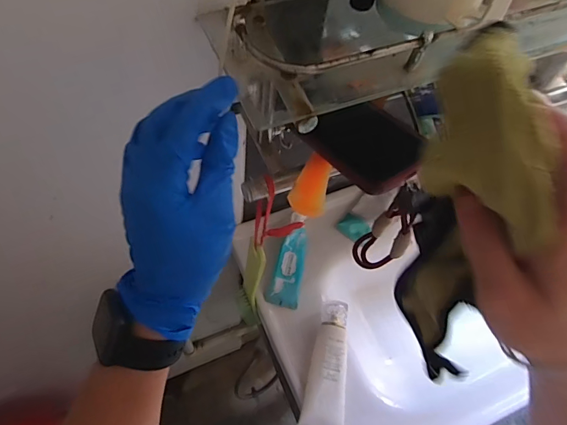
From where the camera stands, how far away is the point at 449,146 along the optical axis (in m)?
0.20

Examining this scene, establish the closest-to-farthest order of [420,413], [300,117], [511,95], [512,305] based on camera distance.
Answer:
[511,95] → [512,305] → [300,117] → [420,413]

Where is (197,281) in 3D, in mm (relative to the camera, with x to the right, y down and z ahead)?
(-53, 42, 250)

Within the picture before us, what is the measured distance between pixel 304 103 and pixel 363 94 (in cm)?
4.3

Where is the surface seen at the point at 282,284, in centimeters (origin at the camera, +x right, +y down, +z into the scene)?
(-0.2, 10.6, 60.7)

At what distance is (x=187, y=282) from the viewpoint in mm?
248

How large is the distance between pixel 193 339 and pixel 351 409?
58.9 centimetres

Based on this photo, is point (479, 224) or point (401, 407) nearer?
point (479, 224)

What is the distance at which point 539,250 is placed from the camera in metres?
0.20

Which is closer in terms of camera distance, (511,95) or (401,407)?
(511,95)

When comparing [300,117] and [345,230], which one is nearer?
[300,117]

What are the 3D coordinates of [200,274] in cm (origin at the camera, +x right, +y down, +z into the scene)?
(-5.1, 3.7, 25.0)

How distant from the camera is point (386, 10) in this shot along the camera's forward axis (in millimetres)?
334

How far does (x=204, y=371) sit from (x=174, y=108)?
1.18 meters

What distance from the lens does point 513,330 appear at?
21.7 centimetres

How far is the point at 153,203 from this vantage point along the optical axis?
0.23 meters

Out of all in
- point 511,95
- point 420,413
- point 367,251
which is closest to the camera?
point 511,95

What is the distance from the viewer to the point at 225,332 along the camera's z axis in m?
1.13

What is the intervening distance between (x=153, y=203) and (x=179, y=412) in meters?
1.23

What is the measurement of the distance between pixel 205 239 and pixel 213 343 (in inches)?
37.14

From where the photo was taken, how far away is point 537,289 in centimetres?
21.0

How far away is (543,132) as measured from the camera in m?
0.18

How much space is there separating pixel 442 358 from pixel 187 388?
1142 mm
